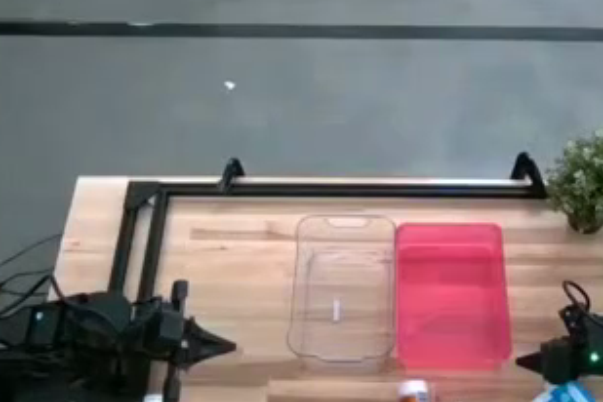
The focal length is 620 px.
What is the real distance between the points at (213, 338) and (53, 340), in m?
0.211
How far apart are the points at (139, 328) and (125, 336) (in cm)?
2.1
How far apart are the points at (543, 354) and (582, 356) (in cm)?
7.4
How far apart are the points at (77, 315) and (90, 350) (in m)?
0.088
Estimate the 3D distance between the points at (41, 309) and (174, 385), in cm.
20.2
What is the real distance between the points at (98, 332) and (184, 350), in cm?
13.8
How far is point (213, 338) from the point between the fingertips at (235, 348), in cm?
3.7
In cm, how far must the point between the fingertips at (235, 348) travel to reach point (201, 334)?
5.5
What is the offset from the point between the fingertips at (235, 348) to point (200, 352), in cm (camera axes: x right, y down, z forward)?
-4.3, 0.2, -3.7
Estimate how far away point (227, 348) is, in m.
0.927
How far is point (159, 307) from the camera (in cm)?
84.3
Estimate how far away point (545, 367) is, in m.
0.902
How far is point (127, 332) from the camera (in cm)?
85.9
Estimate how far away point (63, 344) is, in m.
0.817
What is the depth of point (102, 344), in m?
0.815
